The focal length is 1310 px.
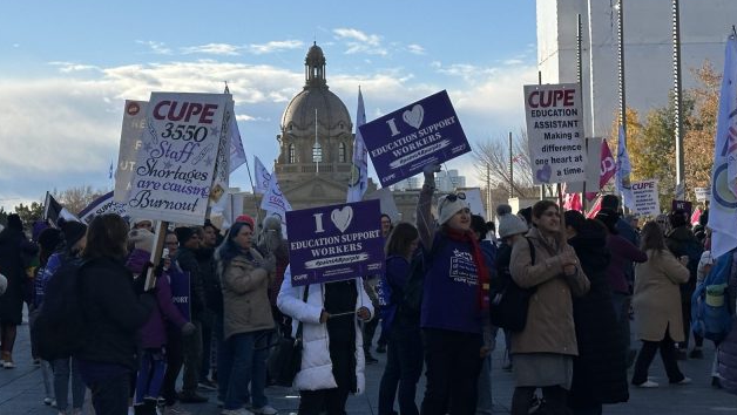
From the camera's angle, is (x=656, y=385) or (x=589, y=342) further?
(x=656, y=385)

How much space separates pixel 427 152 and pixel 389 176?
0.43 metres

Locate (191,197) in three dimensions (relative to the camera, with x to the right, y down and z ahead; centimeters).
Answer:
(-132, -8, 979)

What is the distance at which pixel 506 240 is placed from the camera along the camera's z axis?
9.95m

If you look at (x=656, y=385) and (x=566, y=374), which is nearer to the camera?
(x=566, y=374)

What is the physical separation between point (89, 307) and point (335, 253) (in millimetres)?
2317

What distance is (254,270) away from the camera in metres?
12.0

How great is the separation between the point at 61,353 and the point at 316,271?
2297 mm

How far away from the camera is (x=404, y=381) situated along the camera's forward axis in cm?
1056

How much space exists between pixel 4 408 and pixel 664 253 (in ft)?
24.0

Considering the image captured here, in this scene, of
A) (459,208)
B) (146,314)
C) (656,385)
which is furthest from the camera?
(656,385)

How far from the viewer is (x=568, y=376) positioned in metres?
9.45

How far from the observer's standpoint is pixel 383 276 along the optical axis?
10.8m

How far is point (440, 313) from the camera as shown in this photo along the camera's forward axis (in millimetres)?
8824

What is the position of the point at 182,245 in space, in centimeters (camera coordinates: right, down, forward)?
(-185, 38, 1303)

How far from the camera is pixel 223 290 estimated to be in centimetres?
1227

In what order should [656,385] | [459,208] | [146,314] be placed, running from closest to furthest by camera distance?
[146,314], [459,208], [656,385]

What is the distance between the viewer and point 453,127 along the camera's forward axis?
1179cm

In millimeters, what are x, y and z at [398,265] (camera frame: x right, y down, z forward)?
(246, 479, 10824)

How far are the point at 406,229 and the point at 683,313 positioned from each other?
621cm

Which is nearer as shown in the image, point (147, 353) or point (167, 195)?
point (167, 195)

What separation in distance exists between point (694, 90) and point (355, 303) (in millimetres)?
59289

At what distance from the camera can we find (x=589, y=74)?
7627cm
